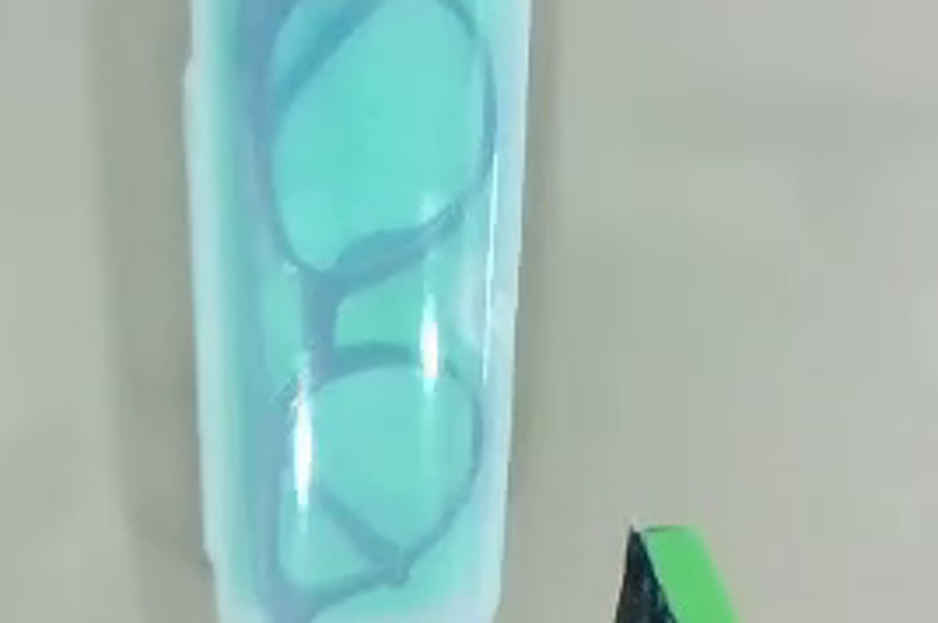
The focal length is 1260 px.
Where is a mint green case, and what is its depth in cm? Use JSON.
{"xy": [358, 19], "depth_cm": 21.9}
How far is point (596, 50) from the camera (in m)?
0.249
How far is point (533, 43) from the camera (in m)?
0.247
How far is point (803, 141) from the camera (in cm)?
26.2
